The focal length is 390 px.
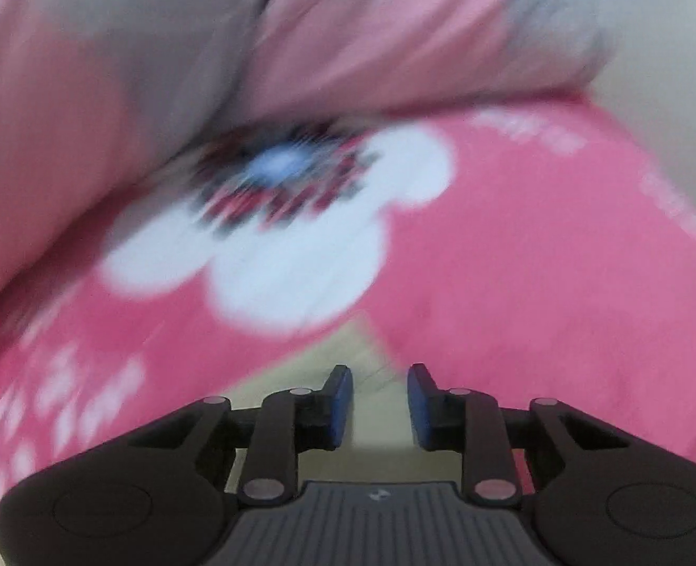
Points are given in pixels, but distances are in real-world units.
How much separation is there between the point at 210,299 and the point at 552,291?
163 millimetres

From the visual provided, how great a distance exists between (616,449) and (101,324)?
207mm

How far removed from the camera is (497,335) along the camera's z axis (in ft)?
0.526

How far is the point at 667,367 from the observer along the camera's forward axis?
141 millimetres

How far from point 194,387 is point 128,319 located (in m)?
0.053

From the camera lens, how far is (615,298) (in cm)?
16.7

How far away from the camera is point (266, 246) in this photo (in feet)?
0.628

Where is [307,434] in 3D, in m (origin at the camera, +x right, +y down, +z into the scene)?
(-0.011, 0.038, 0.093)

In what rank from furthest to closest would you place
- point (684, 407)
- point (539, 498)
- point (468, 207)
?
point (468, 207), point (684, 407), point (539, 498)

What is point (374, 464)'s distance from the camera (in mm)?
127

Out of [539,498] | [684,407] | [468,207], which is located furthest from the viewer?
[468,207]

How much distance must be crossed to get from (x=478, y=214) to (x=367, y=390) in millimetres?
115

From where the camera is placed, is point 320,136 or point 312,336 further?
point 320,136

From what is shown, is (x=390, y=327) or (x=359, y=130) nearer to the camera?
(x=390, y=327)

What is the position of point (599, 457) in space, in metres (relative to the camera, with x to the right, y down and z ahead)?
(0.048, 0.033, 0.058)

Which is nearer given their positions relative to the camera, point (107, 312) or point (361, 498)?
point (361, 498)

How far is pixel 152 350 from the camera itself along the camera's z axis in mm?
159

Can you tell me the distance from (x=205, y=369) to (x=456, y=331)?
4.26 inches

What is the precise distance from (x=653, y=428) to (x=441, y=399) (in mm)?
116

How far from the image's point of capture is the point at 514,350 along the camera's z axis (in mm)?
155

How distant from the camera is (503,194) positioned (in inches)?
8.32

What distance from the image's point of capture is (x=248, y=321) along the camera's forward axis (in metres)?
0.167

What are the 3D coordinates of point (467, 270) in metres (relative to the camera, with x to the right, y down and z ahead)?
(0.057, -0.006, 0.181)
